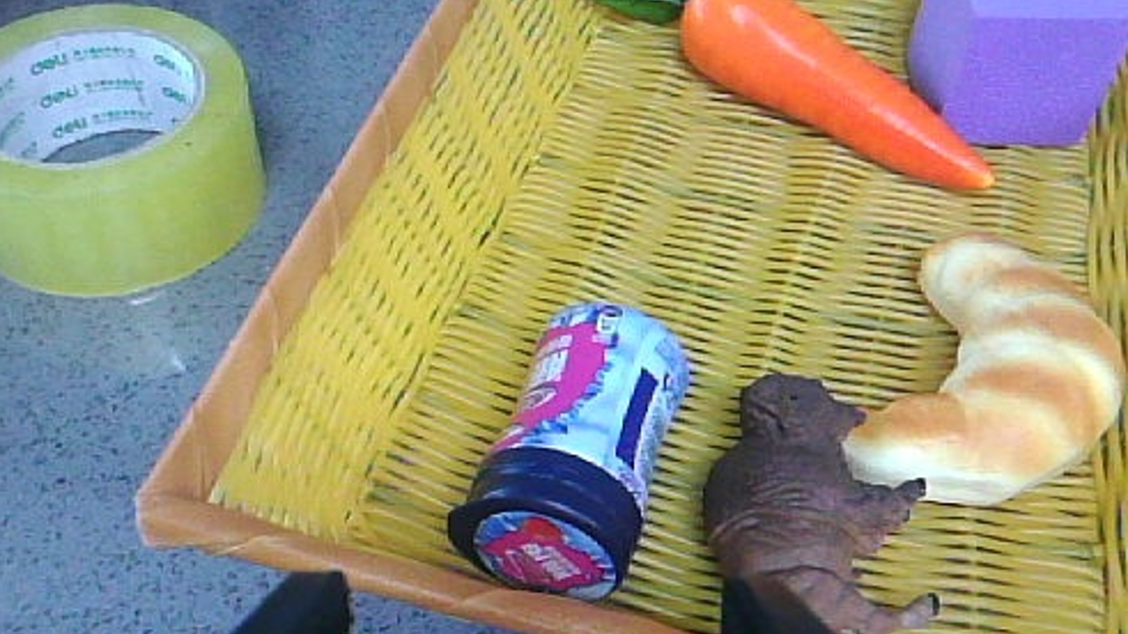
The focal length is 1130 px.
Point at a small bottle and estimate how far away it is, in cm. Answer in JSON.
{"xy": [550, 522], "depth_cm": 28.7}
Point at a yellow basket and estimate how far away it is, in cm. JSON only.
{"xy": [545, 161], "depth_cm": 44.0}
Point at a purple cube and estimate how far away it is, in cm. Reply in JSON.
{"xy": [1030, 12], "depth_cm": 41.3}
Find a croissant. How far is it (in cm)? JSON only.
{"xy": [1030, 398], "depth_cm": 33.2}
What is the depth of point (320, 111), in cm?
47.3
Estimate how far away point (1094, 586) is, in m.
0.329
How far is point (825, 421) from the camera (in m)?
0.331
